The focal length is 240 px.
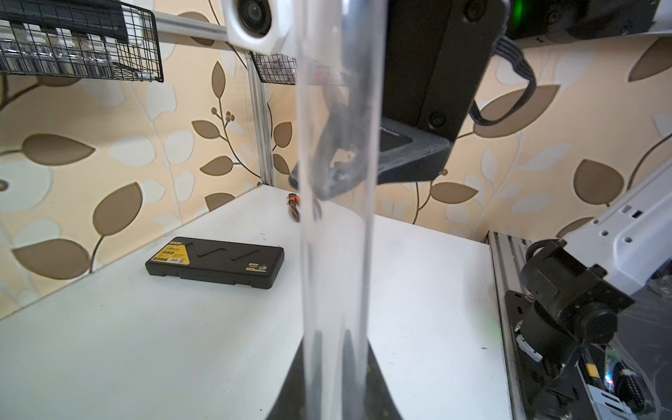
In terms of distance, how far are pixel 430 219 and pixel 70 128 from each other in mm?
804

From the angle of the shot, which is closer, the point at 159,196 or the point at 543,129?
the point at 543,129

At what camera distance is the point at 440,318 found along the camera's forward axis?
0.38m

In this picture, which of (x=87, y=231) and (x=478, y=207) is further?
(x=478, y=207)

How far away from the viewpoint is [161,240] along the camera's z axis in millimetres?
538

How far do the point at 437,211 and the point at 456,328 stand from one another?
1.149 feet

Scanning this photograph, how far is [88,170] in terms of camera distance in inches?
17.42

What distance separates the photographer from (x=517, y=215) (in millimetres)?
576

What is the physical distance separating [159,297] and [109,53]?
0.35 meters

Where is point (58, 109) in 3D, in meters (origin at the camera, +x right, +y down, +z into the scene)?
(-0.467, -0.158, 0.395)

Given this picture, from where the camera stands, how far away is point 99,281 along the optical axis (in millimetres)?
434

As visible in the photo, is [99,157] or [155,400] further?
[99,157]

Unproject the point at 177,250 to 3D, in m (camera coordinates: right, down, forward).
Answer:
(-0.318, 0.077, 0.471)

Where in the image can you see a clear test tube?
(337, 218)

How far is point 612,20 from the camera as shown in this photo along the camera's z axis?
16.7 cm

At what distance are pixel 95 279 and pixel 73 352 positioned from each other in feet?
0.51

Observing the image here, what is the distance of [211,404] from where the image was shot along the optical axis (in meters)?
0.28

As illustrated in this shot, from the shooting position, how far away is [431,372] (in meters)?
0.31
